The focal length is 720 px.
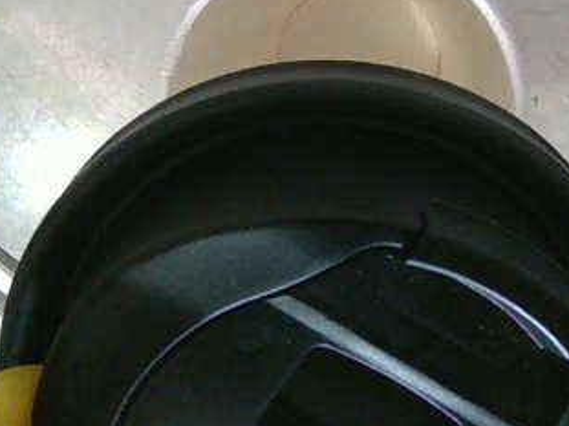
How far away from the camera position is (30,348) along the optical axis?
101mm

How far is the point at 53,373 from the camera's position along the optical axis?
8.3 cm

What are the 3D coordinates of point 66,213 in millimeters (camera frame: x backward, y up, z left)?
(-95, 0, 28)

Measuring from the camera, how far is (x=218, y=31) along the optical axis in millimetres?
177

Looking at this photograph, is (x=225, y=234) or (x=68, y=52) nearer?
(x=225, y=234)

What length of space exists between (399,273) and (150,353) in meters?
0.028

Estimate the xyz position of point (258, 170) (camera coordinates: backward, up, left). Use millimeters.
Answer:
(-85, 5, 3)

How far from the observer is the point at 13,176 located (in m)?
0.308

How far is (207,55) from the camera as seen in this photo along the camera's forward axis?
0.587 ft

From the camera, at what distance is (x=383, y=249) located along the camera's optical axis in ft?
0.247

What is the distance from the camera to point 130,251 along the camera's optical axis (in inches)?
3.20

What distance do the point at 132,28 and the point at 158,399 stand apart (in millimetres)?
222

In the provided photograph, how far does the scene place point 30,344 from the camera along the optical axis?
10.1 cm

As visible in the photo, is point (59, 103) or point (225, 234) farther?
point (59, 103)

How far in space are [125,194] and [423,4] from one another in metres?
0.194

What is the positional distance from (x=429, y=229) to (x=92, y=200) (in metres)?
0.045

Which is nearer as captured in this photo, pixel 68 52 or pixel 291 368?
pixel 291 368

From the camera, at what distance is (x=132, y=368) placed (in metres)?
0.081

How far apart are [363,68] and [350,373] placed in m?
0.038

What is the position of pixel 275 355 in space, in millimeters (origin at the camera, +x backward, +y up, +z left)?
(-81, -15, 1)

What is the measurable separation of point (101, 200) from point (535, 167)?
0.056 metres
